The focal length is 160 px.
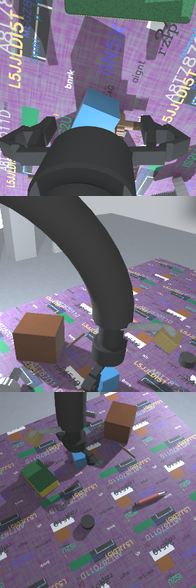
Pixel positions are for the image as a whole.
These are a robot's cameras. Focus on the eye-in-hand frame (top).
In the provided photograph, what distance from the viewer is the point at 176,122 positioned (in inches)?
8.20

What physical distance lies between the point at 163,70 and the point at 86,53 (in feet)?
0.297

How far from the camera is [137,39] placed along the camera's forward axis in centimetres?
16.6

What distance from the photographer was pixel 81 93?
20.1cm

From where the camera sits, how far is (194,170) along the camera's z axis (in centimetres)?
24.6

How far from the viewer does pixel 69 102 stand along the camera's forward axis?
8.22 inches

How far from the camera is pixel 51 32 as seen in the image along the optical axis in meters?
0.172

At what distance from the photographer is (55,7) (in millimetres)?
161

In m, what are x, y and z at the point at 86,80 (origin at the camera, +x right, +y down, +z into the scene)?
(-0.014, -0.021, 0.193)

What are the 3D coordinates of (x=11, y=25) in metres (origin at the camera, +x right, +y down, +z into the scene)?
(-0.089, -0.075, 0.173)

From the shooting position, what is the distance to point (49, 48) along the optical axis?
7.09 inches

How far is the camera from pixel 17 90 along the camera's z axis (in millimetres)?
208

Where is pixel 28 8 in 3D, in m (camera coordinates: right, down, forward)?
(-0.068, -0.089, 0.164)
